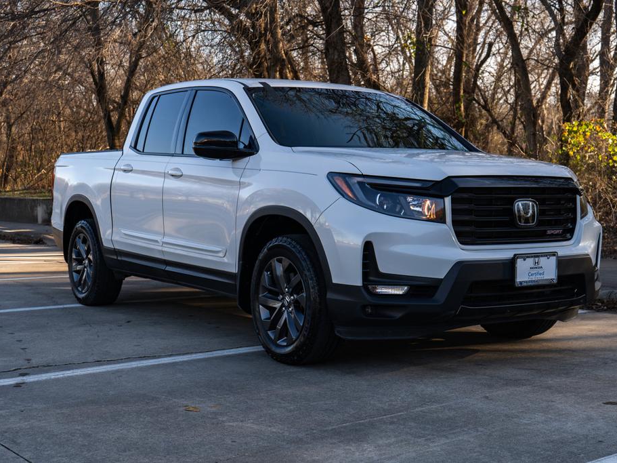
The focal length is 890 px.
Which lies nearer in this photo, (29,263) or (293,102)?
(293,102)

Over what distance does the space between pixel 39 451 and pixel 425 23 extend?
1295 centimetres

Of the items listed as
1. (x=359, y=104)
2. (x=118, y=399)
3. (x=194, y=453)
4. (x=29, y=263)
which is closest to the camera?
(x=194, y=453)

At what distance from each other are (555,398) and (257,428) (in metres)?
1.76

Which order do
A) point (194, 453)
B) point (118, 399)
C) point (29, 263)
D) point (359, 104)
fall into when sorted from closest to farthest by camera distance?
point (194, 453), point (118, 399), point (359, 104), point (29, 263)

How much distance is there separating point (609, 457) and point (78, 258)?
6.10m

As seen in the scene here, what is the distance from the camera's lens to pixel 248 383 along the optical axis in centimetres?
550

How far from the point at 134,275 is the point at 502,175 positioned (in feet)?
12.1

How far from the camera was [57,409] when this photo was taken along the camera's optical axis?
4.90 meters

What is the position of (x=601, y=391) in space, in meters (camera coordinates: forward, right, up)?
(5.22, 1.72, -0.94)

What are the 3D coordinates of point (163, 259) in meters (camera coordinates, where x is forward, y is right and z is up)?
(7.37, -1.20, -0.23)

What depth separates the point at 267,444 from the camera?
4.26 m

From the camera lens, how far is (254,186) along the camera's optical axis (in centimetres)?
627

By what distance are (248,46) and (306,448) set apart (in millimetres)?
12976

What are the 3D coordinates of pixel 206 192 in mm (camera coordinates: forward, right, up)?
(6762, -770, 298)

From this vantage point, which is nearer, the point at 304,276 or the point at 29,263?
the point at 304,276

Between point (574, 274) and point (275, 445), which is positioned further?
point (574, 274)

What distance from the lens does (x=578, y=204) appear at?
6112 mm

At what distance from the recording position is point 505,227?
222 inches

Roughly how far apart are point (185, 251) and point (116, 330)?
0.95 metres

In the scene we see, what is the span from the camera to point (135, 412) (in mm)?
4833

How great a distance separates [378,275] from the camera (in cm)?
539

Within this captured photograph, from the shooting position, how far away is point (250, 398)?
5.12 m
